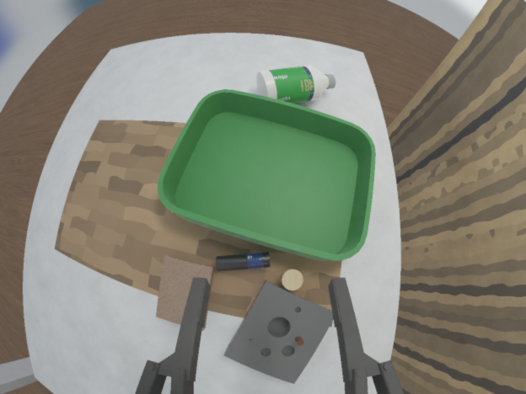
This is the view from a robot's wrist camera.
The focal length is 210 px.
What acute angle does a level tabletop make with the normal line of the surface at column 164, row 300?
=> 90 degrees
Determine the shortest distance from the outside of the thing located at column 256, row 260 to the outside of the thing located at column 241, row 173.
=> 0.7 centimetres
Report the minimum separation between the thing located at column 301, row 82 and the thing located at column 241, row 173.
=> 0.5 centimetres
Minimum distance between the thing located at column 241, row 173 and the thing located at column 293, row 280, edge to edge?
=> 2.1 centimetres
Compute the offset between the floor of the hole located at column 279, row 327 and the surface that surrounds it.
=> 2.1 centimetres
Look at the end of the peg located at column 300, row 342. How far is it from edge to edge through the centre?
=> 0.9 centimetres
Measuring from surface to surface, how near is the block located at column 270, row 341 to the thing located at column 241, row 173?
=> 4.5 centimetres
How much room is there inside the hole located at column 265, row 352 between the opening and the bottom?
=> 0.6 centimetres
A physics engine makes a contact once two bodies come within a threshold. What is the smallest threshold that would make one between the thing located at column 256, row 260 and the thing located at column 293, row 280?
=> 1.9 centimetres
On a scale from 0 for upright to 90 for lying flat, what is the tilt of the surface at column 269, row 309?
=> 90 degrees
